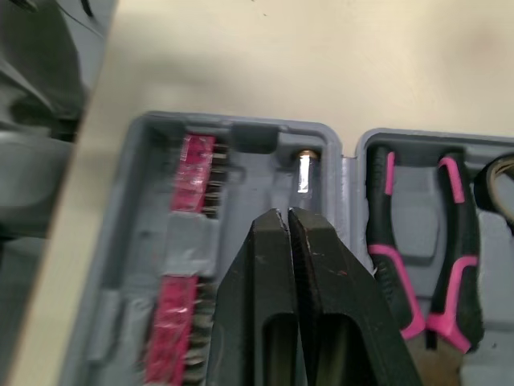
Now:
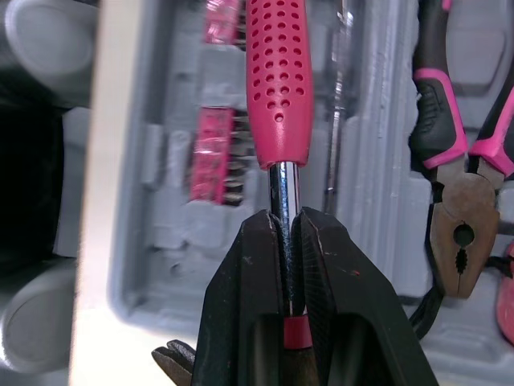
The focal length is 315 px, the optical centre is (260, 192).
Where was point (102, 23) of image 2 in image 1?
[69, 178]
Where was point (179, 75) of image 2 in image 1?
[143, 234]
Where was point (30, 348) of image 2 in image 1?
out of view
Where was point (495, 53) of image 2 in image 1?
[433, 231]
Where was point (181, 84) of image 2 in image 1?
[145, 246]
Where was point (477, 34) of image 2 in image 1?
[415, 214]
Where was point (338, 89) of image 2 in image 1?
hidden
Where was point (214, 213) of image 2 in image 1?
out of view
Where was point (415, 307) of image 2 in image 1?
out of view
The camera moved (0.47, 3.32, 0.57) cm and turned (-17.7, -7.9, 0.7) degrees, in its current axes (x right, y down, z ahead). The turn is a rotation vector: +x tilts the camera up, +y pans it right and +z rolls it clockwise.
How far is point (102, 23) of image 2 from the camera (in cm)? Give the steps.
Same point in image 1: (69, 178)
Lens distortion: small
With the camera's turn undone = (69, 178) rotated by (17.7, 7.9, -0.7) degrees = (114, 83)
Parallax in y = 83 - 23 = 60 px
Pixels from centre = 83 - 192 = -109 px
Depth = (focal length * move down - pixels from centre * move ahead) / parallax = (315 * 3.32 - (-109) * 0.57) / 60 = (1045.8 - (-62.13)) / 60 = 1107.93 / 60 = 18.5 cm
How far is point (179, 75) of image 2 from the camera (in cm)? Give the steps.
Same point in image 1: (143, 234)
Lens distortion: small
With the camera's turn undone = (143, 234) rotated by (17.7, 7.9, -0.7) degrees = (190, 137)
Parallax in y = 137 - 75 = 62 px
Pixels from centre = 137 - 192 = -55 px
Depth = (focal length * move down - pixels from centre * move ahead) / parallax = (315 * 3.32 - (-55) * 0.57) / 62 = (1045.8 - (-31.35)) / 62 = 1077.15 / 62 = 17.4 cm
